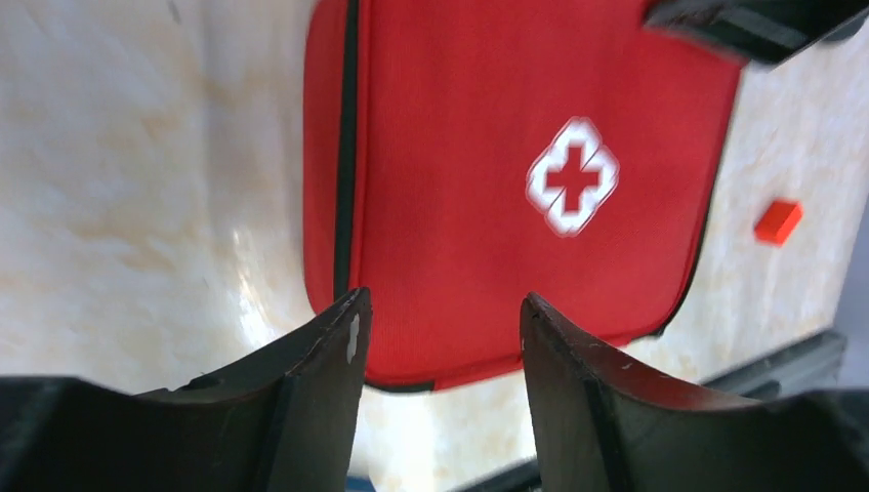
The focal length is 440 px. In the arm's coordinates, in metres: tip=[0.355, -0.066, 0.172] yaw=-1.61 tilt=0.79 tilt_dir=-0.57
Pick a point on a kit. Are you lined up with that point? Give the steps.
Kit: pixel (461, 174)
Going straight down, the gripper lands at: (381, 264)
Offset right in the picture ≈ 0.039 m
Offset up in the picture ≈ 0.040 m
Picture right, in the arm's axes = (cos(yaw), sin(yaw)) = (cos(-1.61), sin(-1.61)) = (-0.039, -0.999)
Picture up, in the arm's axes = (-sin(yaw), cos(yaw)) = (0.999, -0.039)
Move = offset right * picture right + offset up * picture up = 0.039 * (-0.039, -0.999) + 0.040 * (0.999, -0.039) = (0.038, -0.041) m
Goal = tip + move = (0.355, -0.066) + (0.038, -0.041) = (0.393, -0.107) m
Distance to move = sqrt(0.038^2 + (-0.041)^2) = 0.056 m
Lined up (within 0.02 m)? 0.056 >= 0.02, so no
